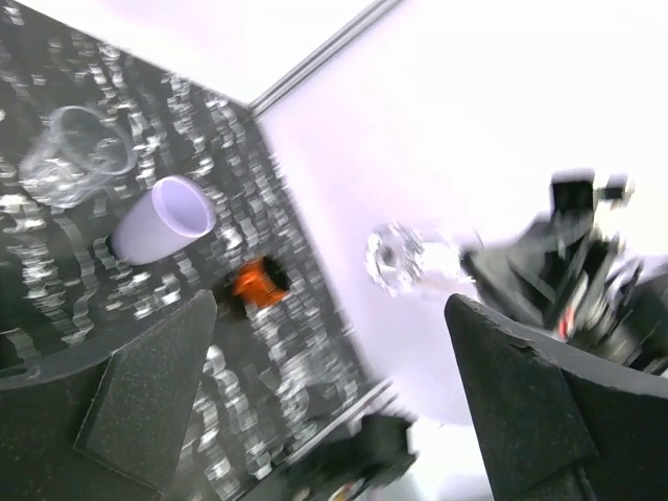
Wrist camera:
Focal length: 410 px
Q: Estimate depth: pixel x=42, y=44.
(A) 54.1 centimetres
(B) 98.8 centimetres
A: A
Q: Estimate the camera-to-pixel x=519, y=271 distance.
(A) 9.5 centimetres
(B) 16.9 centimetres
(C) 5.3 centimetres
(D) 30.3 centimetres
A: D
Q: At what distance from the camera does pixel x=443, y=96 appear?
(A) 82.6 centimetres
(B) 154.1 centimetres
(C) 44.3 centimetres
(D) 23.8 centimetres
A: A
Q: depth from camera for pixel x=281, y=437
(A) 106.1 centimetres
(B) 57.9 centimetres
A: B
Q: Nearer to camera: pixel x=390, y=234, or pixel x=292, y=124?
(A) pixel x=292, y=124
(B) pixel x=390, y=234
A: B
